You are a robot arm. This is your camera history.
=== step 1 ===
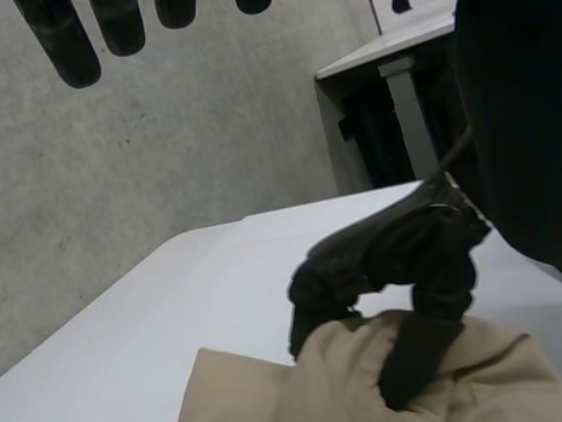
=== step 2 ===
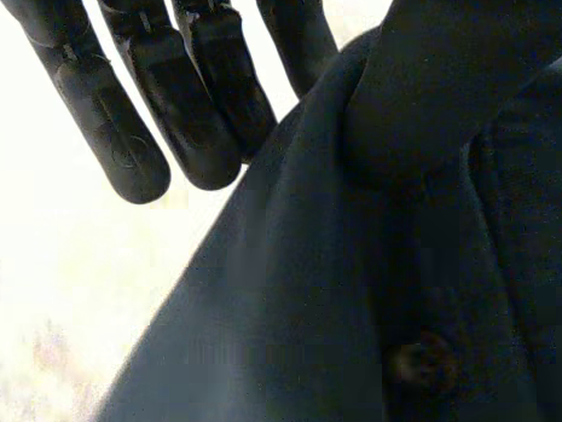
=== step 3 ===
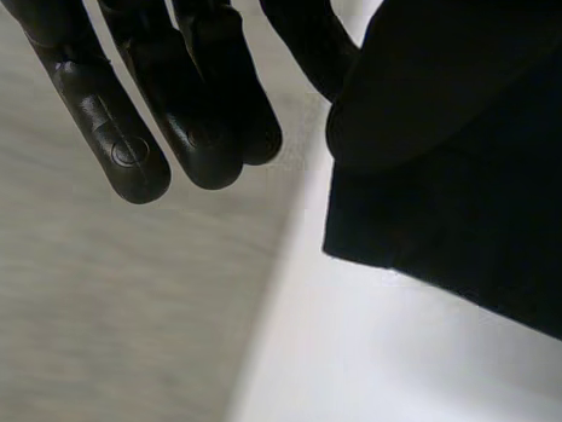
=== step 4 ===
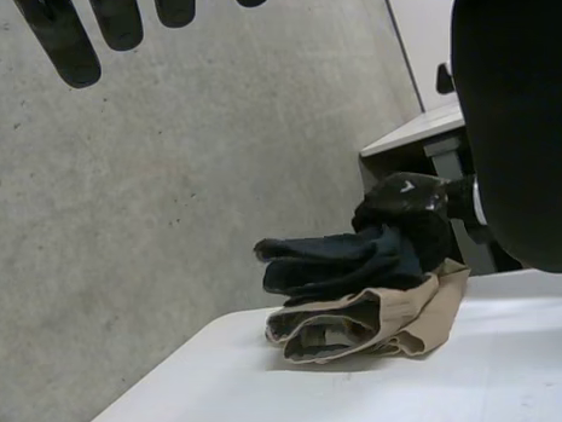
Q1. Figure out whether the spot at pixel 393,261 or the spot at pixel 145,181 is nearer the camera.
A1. the spot at pixel 393,261

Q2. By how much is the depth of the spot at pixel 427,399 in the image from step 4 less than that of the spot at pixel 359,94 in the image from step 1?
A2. 1.451 meters

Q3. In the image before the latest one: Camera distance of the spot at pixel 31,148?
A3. about 0.570 meters

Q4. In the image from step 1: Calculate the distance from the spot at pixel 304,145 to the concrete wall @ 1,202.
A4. about 1.028 meters

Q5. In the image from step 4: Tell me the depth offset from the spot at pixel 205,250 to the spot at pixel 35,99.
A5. about -0.248 meters

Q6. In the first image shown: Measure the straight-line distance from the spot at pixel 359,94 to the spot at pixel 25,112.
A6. about 1.422 meters

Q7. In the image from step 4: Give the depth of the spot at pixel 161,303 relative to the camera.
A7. about 0.852 meters

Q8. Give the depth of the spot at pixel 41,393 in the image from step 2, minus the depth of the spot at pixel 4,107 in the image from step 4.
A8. -0.185 meters

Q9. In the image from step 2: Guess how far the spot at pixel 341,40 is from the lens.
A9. about 0.571 meters

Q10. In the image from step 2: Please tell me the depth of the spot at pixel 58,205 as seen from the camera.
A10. about 0.520 meters

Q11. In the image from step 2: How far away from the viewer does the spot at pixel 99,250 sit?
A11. about 0.518 meters

